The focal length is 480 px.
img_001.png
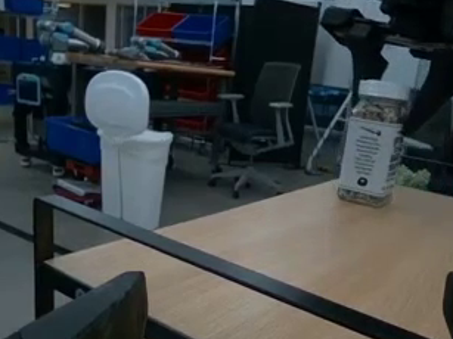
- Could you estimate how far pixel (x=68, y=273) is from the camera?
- About 0.23 m.
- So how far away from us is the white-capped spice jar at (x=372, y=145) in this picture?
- About 0.41 m.
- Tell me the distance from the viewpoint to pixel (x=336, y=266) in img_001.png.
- About 0.27 m.
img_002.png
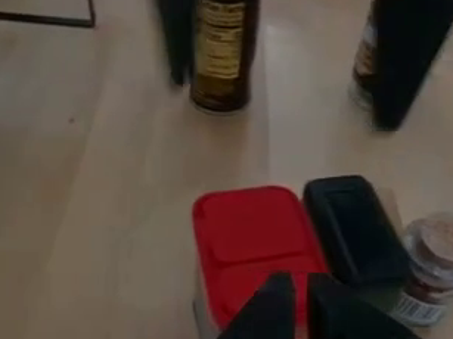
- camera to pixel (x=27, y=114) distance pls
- About 0.36 m.
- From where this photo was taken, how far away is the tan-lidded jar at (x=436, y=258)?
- About 0.22 m.
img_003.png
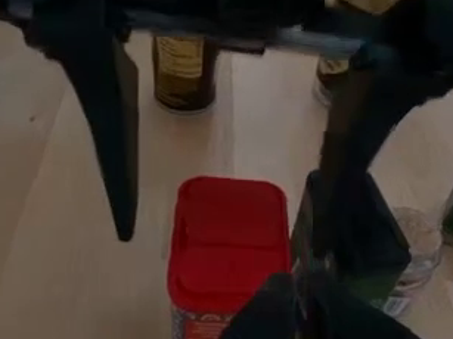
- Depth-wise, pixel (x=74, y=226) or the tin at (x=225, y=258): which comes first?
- The tin at (x=225, y=258).
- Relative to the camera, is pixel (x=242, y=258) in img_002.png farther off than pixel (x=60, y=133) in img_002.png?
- No.
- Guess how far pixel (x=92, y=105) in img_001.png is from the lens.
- About 2.78 m.
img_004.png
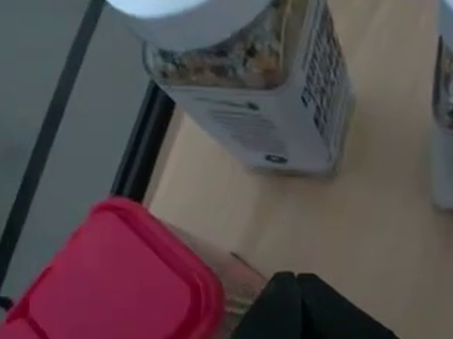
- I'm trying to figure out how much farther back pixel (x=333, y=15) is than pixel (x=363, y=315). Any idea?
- About 0.14 m.
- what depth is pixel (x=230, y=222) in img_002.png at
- About 0.19 m.
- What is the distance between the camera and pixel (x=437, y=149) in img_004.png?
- About 0.12 m.
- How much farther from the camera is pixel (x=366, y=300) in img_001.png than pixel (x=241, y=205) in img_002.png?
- 0.03 m.
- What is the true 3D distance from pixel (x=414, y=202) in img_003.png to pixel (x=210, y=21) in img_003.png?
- About 0.22 m.
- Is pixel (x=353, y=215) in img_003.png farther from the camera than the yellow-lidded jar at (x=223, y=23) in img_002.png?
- No.
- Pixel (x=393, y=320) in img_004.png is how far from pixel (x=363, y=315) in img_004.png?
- About 0.09 m.
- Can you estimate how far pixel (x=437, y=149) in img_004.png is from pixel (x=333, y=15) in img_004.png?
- About 0.11 m.
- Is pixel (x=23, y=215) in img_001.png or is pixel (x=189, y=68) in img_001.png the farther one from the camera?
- Pixel (x=189, y=68) in img_001.png.
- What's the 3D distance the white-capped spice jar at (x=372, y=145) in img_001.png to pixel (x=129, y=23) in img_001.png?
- About 5.29 m.
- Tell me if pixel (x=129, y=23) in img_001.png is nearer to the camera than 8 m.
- Yes.
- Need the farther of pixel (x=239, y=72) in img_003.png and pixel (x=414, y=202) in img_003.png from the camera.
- Pixel (x=239, y=72) in img_003.png.
